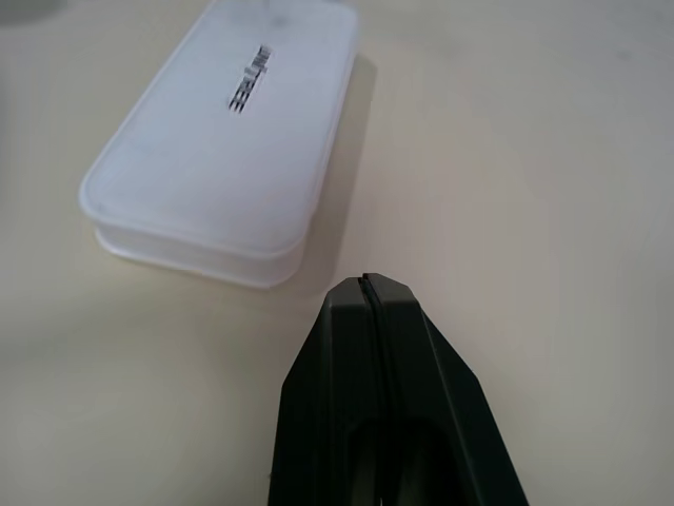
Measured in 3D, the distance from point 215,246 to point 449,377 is 8.0 cm.
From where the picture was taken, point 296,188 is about 13.5 cm away.
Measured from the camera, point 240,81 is 15.5 cm away.
